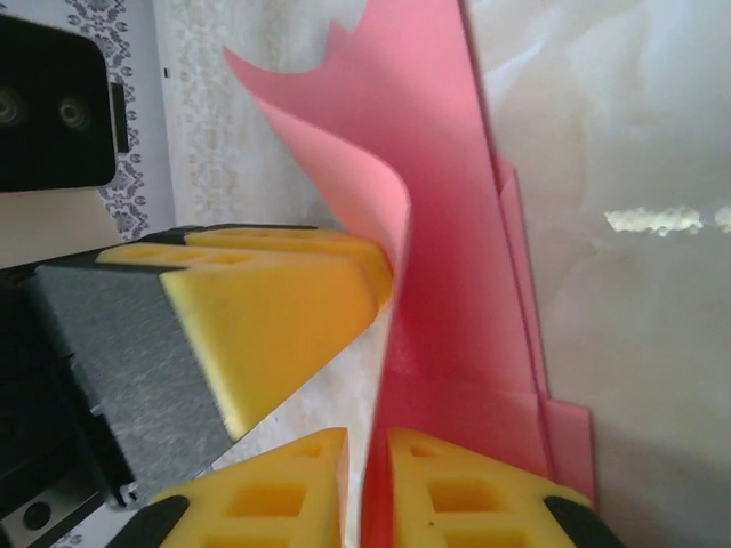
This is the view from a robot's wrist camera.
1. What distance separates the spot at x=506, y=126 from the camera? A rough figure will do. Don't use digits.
Eight centimetres.
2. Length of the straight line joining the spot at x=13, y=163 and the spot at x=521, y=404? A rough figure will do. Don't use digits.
Thirteen centimetres.
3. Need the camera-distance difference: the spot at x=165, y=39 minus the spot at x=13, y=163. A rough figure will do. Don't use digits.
Forty centimetres.
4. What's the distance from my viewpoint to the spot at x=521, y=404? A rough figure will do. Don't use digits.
Nine centimetres.
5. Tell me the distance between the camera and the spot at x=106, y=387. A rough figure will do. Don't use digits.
Nine centimetres.
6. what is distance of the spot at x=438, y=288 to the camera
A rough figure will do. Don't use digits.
Ten centimetres.
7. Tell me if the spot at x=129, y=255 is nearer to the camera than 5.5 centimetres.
No.
